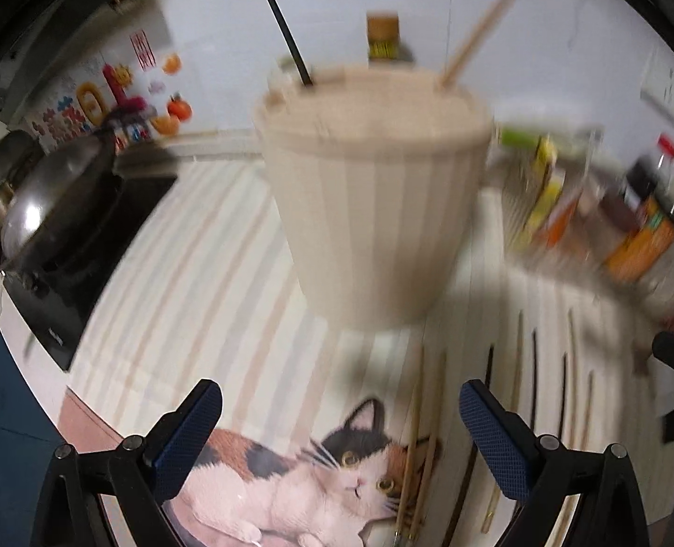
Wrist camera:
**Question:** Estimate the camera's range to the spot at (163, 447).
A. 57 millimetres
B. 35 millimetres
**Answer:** A.

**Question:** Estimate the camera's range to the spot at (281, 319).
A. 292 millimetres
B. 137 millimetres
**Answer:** A.

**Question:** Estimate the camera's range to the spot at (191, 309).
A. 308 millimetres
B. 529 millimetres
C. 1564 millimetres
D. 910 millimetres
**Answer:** A.

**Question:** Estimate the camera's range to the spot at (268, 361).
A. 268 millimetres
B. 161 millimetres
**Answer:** A.

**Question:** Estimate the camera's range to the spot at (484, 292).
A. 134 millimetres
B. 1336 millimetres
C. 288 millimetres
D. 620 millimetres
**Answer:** C.

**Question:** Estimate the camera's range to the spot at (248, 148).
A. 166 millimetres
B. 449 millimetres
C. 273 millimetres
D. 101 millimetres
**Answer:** B.

